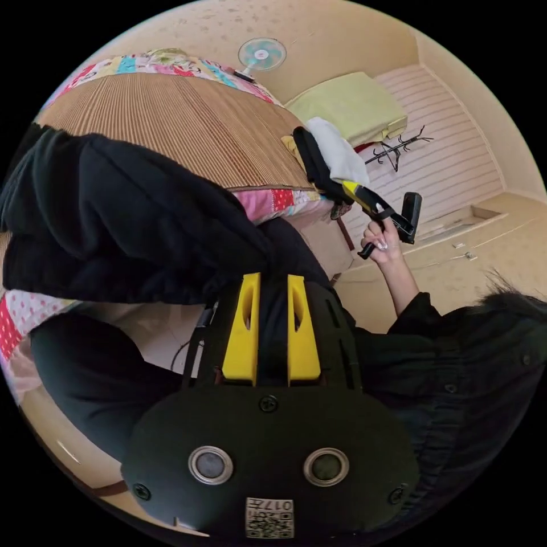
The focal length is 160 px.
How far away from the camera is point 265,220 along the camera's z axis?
16.01 inches

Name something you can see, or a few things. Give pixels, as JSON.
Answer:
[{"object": "bed", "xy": [171, 125]}]

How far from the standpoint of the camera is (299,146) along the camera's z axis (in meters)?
0.559

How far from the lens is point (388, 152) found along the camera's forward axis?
56.75 inches

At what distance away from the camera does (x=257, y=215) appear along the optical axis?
359mm

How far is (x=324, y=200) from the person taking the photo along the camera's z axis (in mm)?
665

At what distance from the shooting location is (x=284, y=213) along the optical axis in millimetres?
451

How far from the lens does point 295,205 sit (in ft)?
1.570
